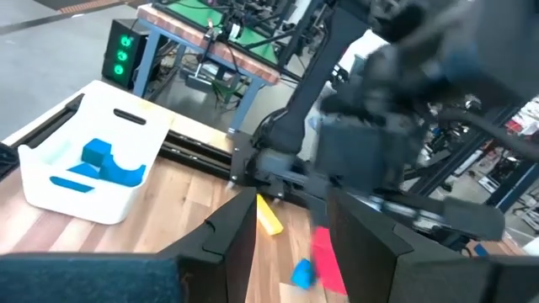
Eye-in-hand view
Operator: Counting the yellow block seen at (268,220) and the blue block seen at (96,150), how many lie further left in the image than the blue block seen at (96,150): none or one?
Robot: none
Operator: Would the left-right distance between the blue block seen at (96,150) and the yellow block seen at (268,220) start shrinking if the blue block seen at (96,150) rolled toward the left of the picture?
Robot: no
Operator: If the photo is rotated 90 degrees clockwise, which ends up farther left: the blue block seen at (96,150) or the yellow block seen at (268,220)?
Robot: the yellow block
